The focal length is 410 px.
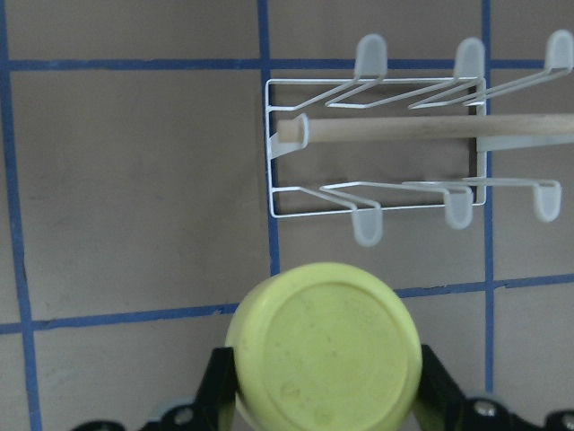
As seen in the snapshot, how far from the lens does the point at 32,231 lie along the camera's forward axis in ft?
1.270

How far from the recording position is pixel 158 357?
0.414 m

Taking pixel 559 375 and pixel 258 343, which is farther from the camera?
pixel 559 375

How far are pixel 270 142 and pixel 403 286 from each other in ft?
0.687

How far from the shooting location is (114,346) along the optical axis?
1.335ft

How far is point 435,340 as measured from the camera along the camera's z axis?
18.07 inches

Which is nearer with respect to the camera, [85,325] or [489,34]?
[85,325]

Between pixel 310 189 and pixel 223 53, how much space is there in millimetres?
158

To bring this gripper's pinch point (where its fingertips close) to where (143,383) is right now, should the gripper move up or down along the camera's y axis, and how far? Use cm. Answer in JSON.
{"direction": "down", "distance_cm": 11.1}

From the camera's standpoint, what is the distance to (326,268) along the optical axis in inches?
5.50

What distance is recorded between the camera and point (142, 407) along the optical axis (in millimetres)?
416

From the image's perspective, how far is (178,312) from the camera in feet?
1.358

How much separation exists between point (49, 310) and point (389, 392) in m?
0.375

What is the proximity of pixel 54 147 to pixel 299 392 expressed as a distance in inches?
14.14

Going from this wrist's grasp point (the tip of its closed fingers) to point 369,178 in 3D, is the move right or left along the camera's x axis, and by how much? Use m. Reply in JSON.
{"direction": "right", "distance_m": 0.070}

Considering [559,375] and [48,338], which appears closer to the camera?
[48,338]

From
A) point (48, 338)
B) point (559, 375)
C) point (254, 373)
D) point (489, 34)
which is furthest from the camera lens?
point (559, 375)

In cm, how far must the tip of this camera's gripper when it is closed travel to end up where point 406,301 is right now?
31.4

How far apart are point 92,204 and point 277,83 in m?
0.213

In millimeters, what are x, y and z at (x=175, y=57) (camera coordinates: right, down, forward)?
(-111, -148, 394)

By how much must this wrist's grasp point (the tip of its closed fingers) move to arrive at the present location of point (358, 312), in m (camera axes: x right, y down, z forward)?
(0.011, -0.027, -0.024)

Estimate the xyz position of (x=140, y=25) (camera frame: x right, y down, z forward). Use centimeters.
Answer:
(-14.2, -17.5, 38.7)

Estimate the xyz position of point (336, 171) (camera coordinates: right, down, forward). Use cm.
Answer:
(4.6, -4.2, 42.7)

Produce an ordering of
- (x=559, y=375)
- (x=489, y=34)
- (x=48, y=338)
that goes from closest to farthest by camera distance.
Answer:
(x=48, y=338)
(x=489, y=34)
(x=559, y=375)

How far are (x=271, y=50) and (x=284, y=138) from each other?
0.198 m

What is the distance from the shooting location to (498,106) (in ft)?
1.471

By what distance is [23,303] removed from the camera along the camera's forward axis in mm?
391
